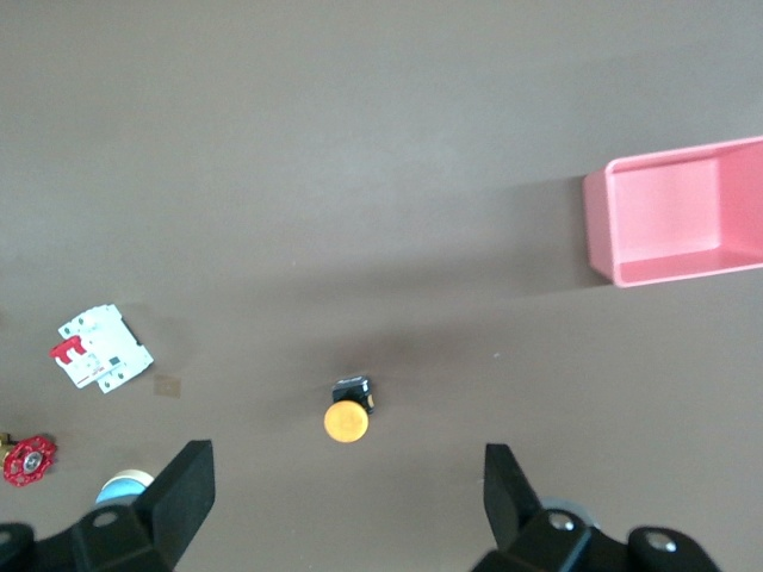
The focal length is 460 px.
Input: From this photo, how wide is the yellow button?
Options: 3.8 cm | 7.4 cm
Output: 3.8 cm
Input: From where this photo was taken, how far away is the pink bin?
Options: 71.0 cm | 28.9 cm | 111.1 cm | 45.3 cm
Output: 45.3 cm
